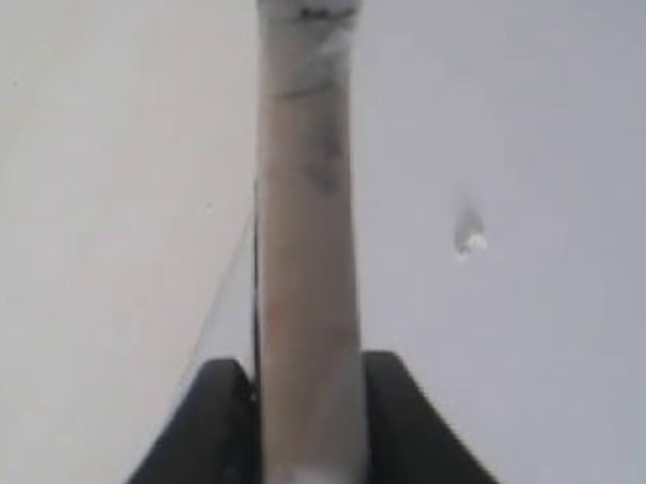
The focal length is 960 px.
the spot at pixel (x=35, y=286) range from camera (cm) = 34.7
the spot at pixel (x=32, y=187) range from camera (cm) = 31.9
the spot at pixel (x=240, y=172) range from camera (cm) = 52.3
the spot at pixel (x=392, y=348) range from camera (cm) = 54.1
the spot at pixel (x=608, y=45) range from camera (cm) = 56.3
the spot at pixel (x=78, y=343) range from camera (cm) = 40.0
